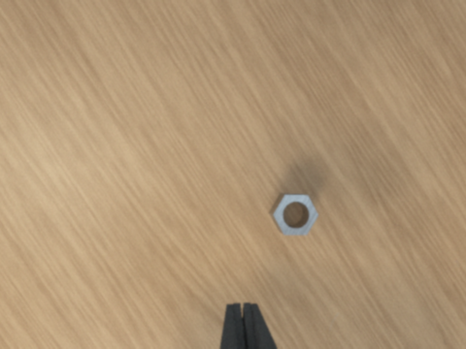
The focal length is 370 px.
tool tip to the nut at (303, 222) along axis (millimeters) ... 62
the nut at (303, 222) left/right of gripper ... right
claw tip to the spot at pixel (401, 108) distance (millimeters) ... 138
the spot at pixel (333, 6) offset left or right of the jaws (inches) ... right by 2.1
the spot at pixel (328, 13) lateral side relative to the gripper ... right
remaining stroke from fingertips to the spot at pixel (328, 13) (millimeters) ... 114
